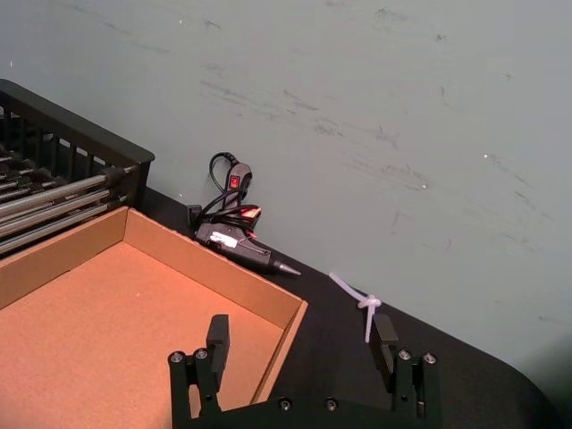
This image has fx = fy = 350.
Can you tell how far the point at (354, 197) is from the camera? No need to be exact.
15 inches
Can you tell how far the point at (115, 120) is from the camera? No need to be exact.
18 inches
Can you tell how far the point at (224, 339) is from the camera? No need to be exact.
7 inches
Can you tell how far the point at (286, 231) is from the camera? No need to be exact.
17 inches
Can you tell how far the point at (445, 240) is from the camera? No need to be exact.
15 inches
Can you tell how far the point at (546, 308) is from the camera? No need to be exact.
15 inches
